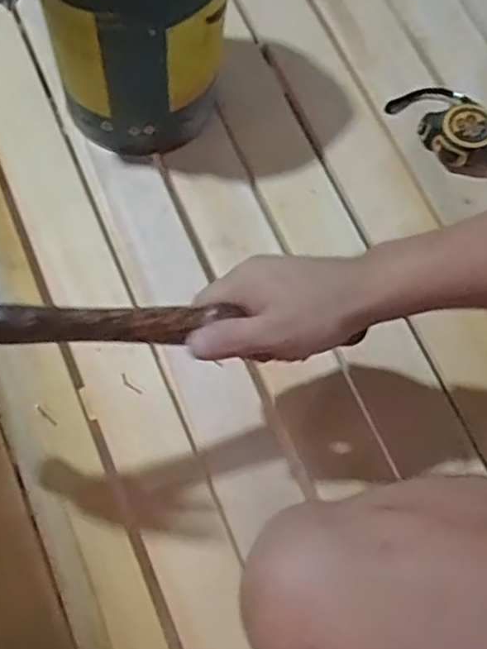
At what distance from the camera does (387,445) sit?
0.571 m

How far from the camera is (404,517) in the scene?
40.4 centimetres

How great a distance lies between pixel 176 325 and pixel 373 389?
244 mm

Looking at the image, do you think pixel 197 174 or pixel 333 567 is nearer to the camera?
pixel 333 567

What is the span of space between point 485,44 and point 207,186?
0.351 meters

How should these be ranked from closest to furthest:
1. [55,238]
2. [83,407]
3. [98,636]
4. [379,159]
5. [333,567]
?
[333,567]
[98,636]
[83,407]
[55,238]
[379,159]

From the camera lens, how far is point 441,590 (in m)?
0.362

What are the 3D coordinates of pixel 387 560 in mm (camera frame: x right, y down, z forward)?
(89, 148, 374)

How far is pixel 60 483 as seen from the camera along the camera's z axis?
1.714ft

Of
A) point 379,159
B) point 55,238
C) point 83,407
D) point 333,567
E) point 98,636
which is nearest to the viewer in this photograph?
point 333,567

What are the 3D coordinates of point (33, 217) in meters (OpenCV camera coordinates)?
(-0.214, -0.105, 0.622)

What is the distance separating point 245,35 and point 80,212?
11.14 inches

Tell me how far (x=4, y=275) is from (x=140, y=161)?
18.3 cm

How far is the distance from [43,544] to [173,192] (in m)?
0.369

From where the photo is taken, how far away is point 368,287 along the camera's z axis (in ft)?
1.369

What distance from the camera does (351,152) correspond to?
676mm

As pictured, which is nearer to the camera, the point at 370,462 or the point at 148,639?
the point at 148,639

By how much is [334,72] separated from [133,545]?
21.36 inches

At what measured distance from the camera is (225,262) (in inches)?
24.60

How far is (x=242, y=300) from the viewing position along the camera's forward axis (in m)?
0.439

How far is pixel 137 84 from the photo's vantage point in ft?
1.923

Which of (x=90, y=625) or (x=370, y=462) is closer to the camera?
(x=90, y=625)

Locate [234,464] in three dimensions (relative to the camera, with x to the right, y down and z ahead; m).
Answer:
(-0.009, 0.129, 0.546)
